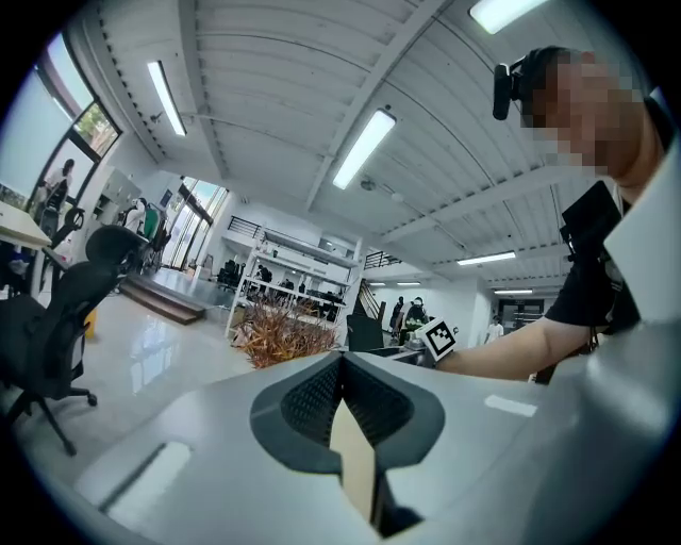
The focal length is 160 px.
The distance from the camera to point column 408, row 229 minus the distance to point column 409, row 167 comes out to 3.9 feet.
Of the pair point column 282, row 159 and point column 346, row 177, the one farther out is point column 282, row 159.
The distance from the camera to point column 219, row 146 comes out to 6.3 feet.
Seen from the camera, point column 444, row 225 lies at a depth of 8.6 feet.
Point column 408, row 229 and point column 444, row 225 sit about 2.3 feet from each other.
Along the camera's viewing axis, point column 366, row 168 is 6.6 feet out.
